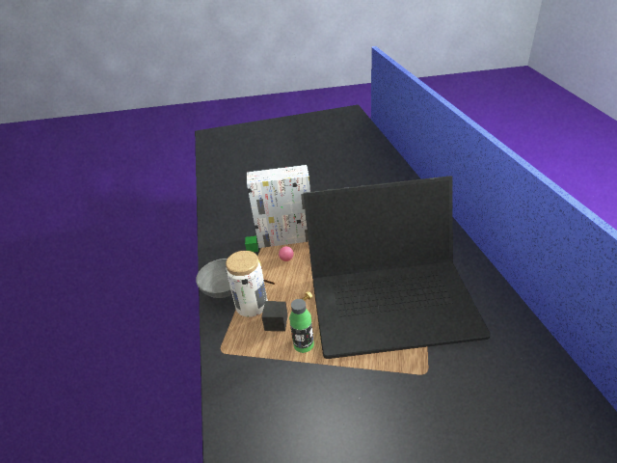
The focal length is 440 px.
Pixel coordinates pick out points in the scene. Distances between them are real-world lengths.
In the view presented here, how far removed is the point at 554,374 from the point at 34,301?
7.187 ft

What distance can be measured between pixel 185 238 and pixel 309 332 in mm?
1649

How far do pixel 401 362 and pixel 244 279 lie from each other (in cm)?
37.4

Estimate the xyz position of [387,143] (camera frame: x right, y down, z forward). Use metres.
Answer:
(0.300, -0.337, 1.677)

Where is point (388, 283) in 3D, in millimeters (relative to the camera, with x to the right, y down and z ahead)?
(196, 126, 1070)

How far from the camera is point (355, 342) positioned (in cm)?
93.9

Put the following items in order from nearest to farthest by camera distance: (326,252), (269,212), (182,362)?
1. (326,252)
2. (269,212)
3. (182,362)

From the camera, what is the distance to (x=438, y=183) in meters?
1.051

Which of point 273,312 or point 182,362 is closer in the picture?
point 273,312

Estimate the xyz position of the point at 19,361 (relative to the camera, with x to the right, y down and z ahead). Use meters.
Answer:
(-1.203, 0.540, 1.829)

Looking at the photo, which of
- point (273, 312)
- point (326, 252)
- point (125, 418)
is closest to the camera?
point (273, 312)

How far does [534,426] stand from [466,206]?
693 millimetres

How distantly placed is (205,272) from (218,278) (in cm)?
3.6

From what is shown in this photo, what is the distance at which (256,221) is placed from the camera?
3.869 ft

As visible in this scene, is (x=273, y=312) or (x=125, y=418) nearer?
(x=273, y=312)

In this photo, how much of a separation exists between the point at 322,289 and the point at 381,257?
170 mm

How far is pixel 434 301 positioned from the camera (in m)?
1.012

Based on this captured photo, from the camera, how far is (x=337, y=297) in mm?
1045

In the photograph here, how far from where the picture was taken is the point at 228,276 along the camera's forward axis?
3.169 feet

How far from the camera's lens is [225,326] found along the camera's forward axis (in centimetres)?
101.9

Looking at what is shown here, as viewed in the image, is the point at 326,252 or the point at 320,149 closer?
the point at 326,252

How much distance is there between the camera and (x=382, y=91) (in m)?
1.845

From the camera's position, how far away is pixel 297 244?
123.5 cm
